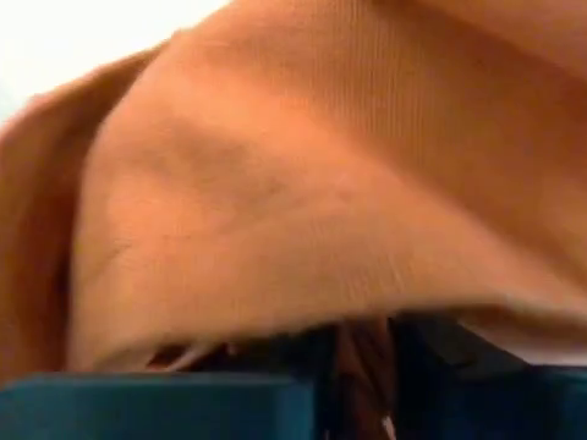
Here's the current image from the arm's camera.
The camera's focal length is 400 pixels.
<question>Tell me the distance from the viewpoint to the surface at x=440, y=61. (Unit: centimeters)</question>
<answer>Its depth is about 9.9cm.</answer>
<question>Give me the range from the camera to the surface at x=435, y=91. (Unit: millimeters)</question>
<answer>Close to 99mm.</answer>
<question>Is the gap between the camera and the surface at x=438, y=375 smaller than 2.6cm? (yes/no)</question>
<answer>No.</answer>
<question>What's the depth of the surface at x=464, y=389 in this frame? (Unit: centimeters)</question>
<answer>Looks like 5.3cm.</answer>
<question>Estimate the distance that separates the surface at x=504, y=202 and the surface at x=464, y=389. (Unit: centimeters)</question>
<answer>About 6.2cm, straight-line.</answer>
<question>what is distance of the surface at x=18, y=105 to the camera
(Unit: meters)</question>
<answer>I'd estimate 0.167m.</answer>
